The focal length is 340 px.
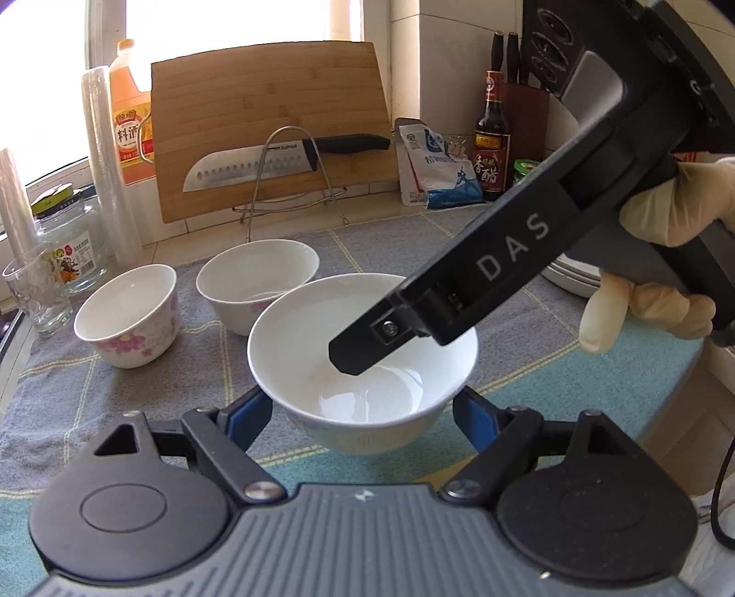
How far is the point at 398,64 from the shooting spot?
552mm

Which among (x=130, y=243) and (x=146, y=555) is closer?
(x=146, y=555)

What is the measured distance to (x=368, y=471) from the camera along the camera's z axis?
188mm

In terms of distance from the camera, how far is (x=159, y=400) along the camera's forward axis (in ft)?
0.738

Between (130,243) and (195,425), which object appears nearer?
(195,425)

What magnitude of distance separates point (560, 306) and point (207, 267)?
35.0 centimetres

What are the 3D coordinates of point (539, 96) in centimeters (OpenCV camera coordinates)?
(33.1, -39.8, 49.1)

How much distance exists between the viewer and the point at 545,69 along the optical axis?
0.119 metres

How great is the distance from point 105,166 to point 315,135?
0.305 meters

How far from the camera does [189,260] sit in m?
0.416

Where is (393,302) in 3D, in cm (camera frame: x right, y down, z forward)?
(0.9, -0.2, 10.2)

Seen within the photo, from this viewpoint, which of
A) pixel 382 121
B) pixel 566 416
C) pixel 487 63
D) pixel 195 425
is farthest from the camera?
pixel 487 63

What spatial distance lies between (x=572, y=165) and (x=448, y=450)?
0.596 ft

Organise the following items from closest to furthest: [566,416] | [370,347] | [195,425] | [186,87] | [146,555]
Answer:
[146,555], [195,425], [370,347], [566,416], [186,87]

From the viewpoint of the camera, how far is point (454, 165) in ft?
1.764

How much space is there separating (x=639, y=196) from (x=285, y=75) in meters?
0.491

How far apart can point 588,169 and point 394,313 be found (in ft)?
0.226

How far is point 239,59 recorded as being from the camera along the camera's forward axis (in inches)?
14.79

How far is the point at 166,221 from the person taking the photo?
1.287 ft

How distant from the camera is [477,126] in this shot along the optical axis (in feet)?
1.711

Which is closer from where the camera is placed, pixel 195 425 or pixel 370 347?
pixel 195 425

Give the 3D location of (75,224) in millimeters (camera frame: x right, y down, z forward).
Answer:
(-388, -113, 328)

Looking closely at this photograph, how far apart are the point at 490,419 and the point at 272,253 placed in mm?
272
